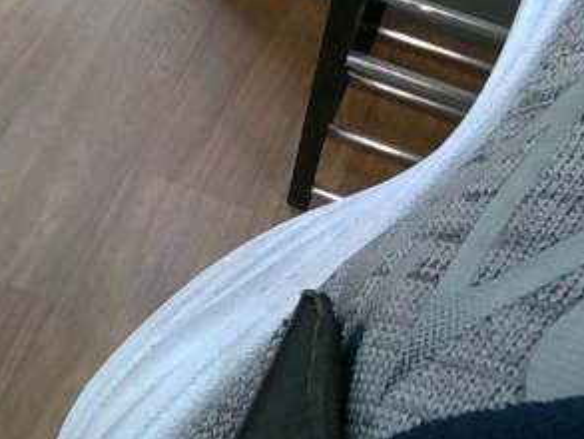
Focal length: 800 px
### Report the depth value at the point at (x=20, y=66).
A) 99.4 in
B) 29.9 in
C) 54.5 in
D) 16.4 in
B)

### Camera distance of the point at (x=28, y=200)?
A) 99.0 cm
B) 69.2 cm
B)

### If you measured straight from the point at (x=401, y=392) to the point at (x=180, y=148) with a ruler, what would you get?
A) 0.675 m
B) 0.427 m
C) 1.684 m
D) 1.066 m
A)

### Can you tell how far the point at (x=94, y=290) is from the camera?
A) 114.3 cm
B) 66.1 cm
B)

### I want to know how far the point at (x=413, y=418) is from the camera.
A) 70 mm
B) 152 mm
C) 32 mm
A)

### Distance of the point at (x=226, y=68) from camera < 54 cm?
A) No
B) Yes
A)

